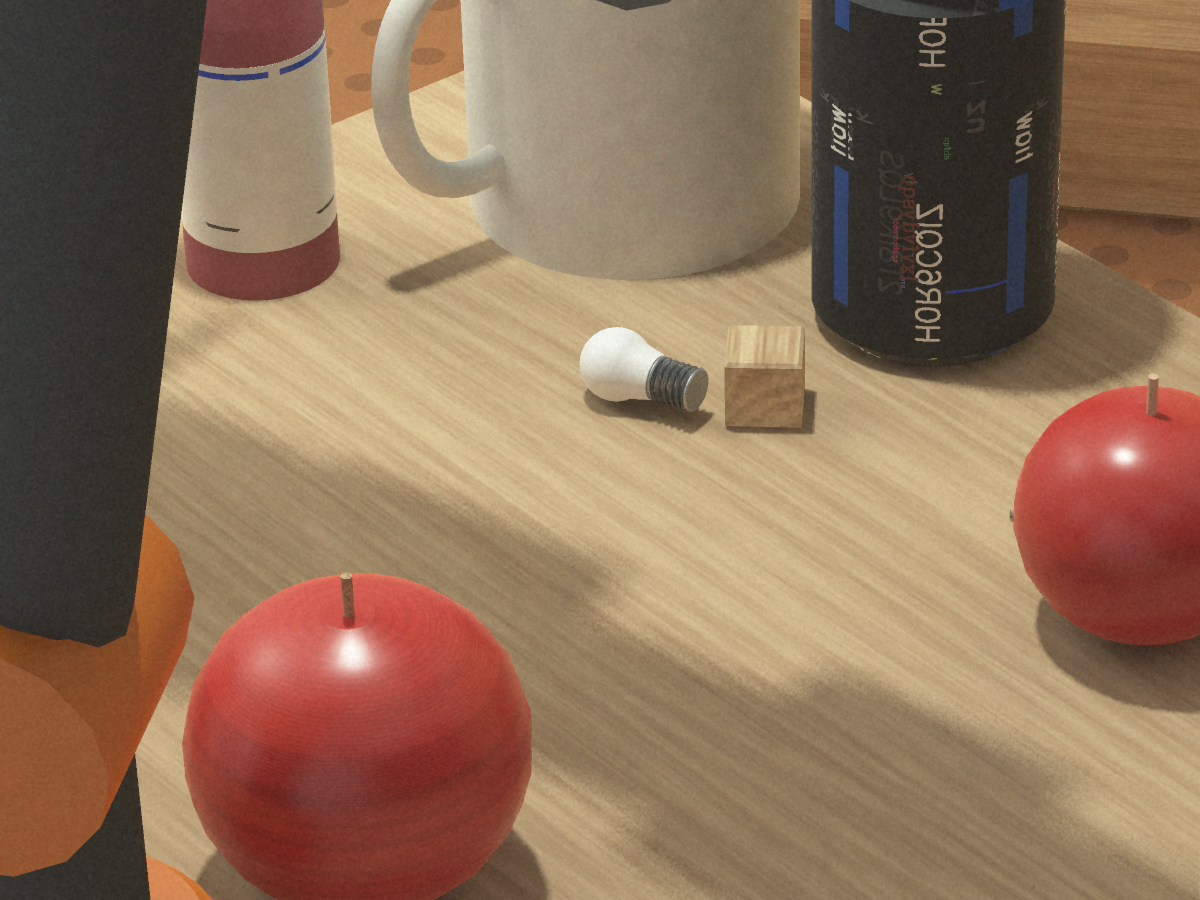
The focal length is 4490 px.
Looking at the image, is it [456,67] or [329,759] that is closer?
[329,759]

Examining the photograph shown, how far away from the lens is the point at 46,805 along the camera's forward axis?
87.3 cm

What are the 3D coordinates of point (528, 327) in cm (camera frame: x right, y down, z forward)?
(-1.9, -3.3, 119.4)

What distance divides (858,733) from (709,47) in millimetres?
221

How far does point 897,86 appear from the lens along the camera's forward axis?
3.682 feet

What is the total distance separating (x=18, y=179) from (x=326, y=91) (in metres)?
0.393

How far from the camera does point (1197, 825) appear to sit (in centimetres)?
101.2

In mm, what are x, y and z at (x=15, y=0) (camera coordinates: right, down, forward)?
(-102, -79, 784)

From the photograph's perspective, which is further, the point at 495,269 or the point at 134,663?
the point at 495,269

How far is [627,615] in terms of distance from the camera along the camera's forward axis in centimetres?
108.5

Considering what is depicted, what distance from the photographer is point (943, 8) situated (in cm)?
110.9

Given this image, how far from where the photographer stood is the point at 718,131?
1194 mm

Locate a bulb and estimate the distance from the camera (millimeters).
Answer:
[639, 371], 1150 millimeters

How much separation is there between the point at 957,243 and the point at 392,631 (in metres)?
0.245

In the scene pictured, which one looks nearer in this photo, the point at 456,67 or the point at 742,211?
the point at 742,211

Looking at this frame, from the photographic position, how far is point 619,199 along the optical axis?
119.9cm

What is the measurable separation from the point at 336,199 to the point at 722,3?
0.123 metres

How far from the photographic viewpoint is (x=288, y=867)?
0.960 metres
